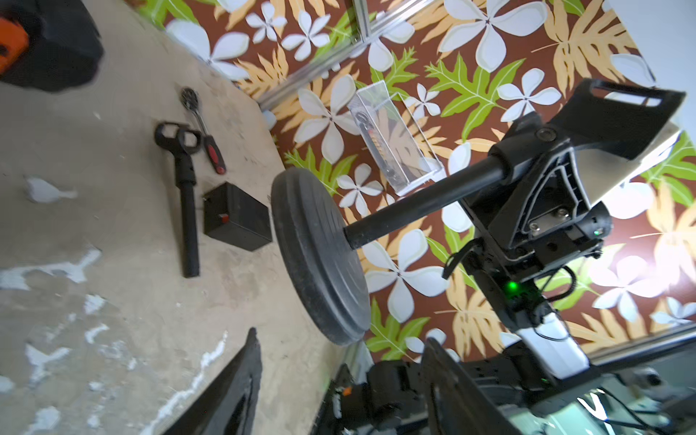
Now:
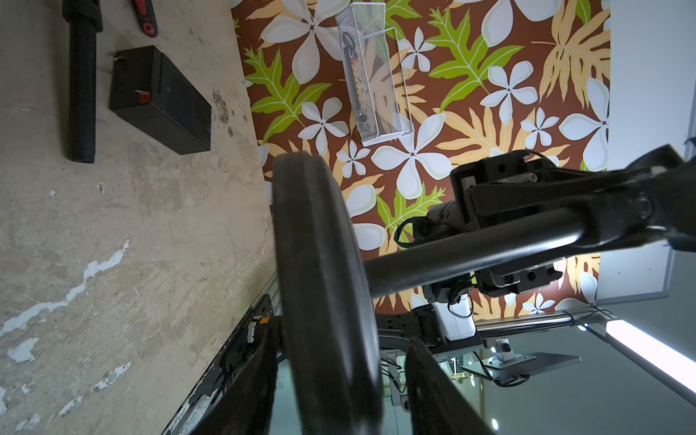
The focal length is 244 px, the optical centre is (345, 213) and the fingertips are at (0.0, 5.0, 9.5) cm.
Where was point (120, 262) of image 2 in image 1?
[223, 350]
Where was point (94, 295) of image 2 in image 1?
[209, 381]
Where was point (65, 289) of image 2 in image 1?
[191, 378]
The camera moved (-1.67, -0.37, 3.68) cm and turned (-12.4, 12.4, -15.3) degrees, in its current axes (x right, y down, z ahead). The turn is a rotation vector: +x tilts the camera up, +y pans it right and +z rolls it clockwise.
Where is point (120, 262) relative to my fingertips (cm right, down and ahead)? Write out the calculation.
In image 1: (223, 350)
Lens distortion: small, but non-square pixels can throw off triangulation
Estimated depth ≈ 24.3 cm
Right of the camera ≈ -22.5 cm
Down from the camera ≈ 4.6 cm
Offset = (right, down, depth) − fingertips = (-22.5, 4.6, 24.3) − (0.0, 5.0, 9.5) = (-22.5, -0.4, 14.8) cm
Between the fingers? no
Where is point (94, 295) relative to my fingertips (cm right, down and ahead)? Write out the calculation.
In image 1: (209, 381)
Lens distortion: small, but non-square pixels can throw off triangulation
Estimated depth ≈ 21.7 cm
Right of the camera ≈ -22.4 cm
Down from the camera ≈ 6.8 cm
Offset = (right, down, depth) − fingertips = (-22.4, 6.8, 21.7) − (0.0, 5.0, 9.5) = (-22.4, 1.8, 12.2) cm
Between the fingers? no
